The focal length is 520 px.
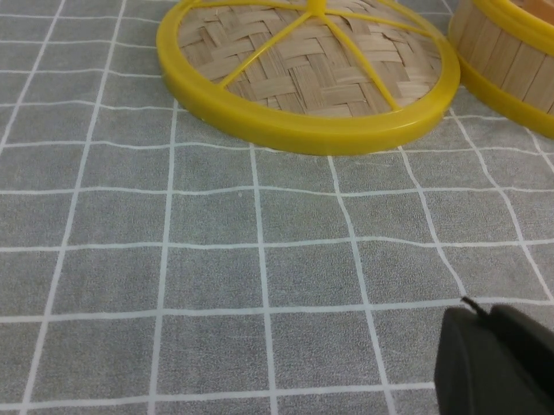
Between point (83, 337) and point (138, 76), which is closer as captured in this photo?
point (83, 337)

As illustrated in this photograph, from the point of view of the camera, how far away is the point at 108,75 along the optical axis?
352 millimetres

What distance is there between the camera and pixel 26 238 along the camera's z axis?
0.244m

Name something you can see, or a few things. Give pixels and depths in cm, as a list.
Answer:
- lid (310, 70): 33.5 cm
- steamer basket (546, 74): 33.2 cm

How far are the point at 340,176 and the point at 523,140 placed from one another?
13.7cm

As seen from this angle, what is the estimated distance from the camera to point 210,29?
0.360m

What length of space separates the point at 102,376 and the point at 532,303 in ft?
0.640

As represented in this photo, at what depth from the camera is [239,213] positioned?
0.272m

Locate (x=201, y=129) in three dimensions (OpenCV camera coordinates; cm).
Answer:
(-4.6, -4.8, 32.0)

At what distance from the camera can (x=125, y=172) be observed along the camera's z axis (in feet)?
0.935

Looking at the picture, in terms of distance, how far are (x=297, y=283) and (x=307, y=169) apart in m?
0.085

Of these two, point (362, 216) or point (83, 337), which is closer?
point (83, 337)

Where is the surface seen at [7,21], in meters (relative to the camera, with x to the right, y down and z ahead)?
(-0.199, -0.138, 0.388)

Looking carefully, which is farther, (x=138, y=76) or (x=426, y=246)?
(x=138, y=76)

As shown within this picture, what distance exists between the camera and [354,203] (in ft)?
0.938

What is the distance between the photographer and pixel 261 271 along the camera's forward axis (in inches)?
9.67

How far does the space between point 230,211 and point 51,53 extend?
192 mm

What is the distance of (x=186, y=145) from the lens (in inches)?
12.10
